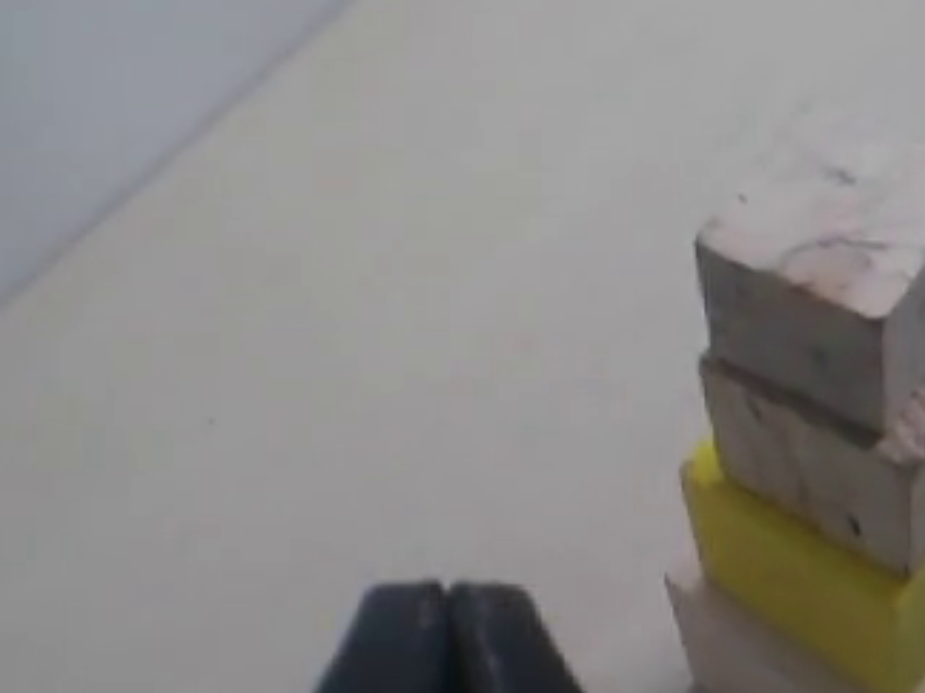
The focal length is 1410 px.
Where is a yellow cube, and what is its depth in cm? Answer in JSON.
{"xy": [880, 622], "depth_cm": 31.4}
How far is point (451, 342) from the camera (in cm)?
54.8
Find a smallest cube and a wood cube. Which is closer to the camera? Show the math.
Smallest cube: at (840, 264), depth ≈ 25.1 cm
Wood cube: at (886, 499), depth ≈ 28.3 cm
Depths: 25.1 < 28.3
Closer to the camera: smallest cube
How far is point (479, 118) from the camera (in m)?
0.61
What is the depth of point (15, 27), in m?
0.54
